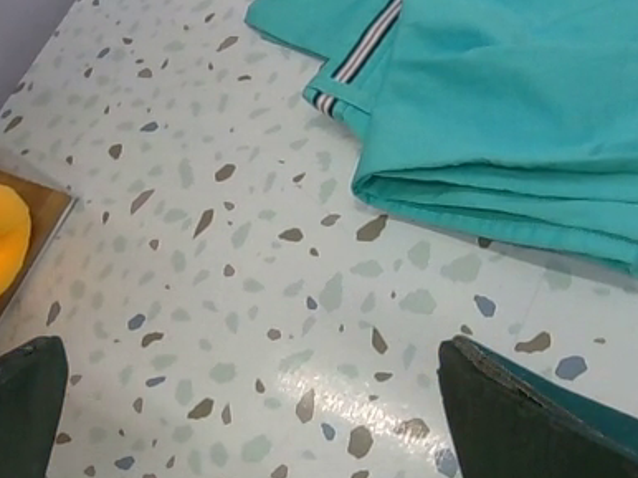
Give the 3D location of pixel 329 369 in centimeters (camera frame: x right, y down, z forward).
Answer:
(0.6, 8.0, 39.7)

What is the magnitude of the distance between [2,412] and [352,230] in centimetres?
34.3

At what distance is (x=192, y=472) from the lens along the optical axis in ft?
1.305

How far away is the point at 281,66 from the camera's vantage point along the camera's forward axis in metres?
0.543

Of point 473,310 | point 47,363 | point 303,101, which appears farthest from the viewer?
point 303,101

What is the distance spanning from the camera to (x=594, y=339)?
35.1 centimetres

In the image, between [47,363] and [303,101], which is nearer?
[47,363]

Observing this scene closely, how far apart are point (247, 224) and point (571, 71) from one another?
0.758ft

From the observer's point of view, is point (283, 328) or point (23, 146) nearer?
point (283, 328)

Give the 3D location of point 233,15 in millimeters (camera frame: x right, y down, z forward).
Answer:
(-79, -205, 602)

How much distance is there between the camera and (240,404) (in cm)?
40.9

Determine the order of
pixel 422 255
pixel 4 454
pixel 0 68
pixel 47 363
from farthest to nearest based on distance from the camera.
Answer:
1. pixel 0 68
2. pixel 422 255
3. pixel 47 363
4. pixel 4 454

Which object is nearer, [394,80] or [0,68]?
[394,80]

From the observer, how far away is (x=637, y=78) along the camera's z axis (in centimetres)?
36.5

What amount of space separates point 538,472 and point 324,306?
0.322 metres

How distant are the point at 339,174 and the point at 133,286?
0.179 metres

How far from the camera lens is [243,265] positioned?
1.510 feet

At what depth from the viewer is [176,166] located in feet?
1.759

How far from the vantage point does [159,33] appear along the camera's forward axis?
637mm

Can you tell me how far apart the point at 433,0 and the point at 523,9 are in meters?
0.059

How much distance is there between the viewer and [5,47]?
2.296 feet

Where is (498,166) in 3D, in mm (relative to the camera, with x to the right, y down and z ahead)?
(100, -40, 379)

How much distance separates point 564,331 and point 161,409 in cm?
25.6
